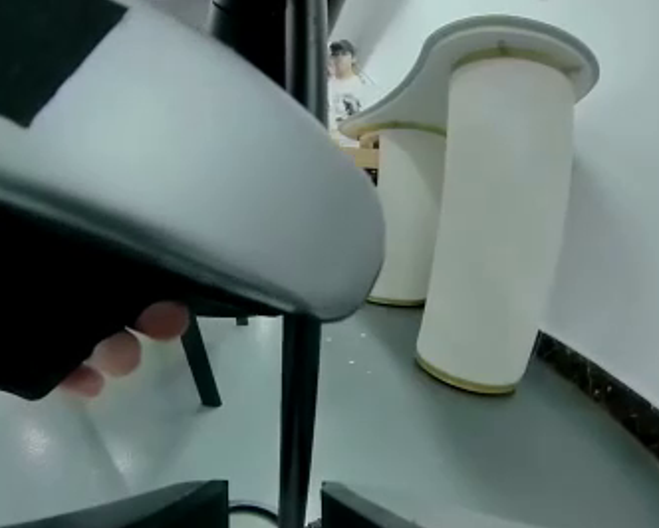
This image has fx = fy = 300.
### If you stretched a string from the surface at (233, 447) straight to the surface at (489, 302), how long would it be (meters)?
0.575

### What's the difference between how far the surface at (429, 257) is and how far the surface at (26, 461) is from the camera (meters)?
1.029

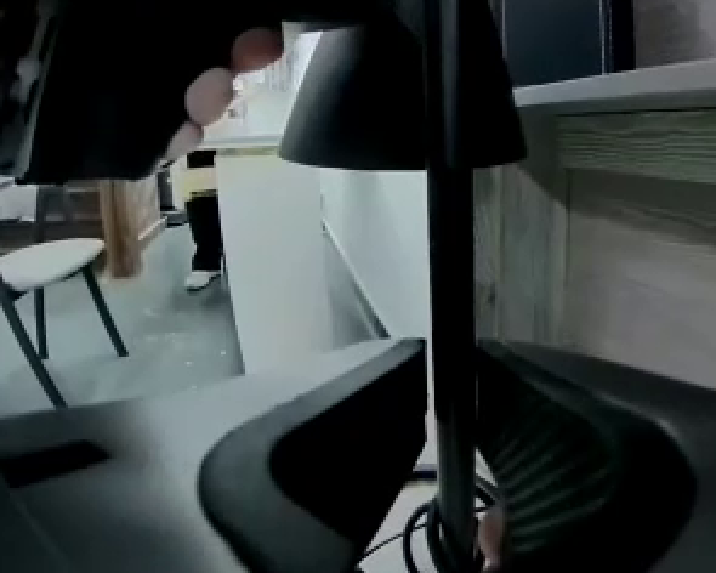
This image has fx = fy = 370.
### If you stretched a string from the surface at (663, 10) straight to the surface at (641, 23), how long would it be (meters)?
0.023

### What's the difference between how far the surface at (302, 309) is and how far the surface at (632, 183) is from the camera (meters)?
0.815

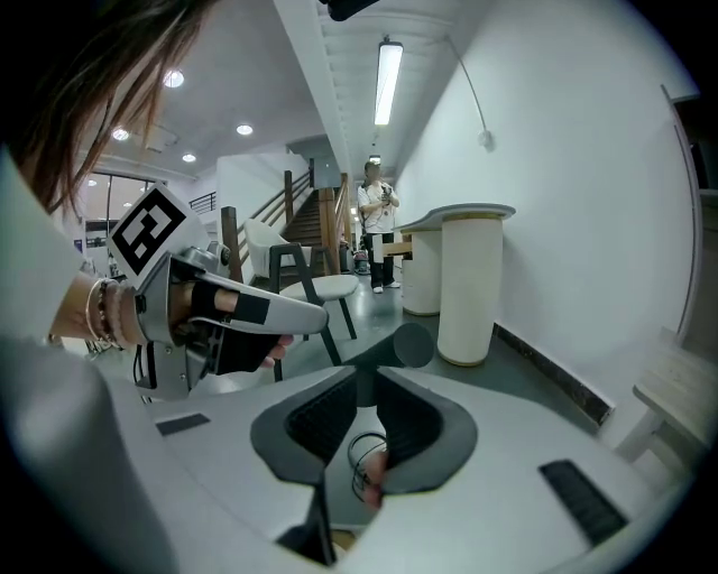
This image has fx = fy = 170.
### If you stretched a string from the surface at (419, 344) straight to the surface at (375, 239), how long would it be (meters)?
1.255

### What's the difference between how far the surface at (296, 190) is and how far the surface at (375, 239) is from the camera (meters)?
2.540

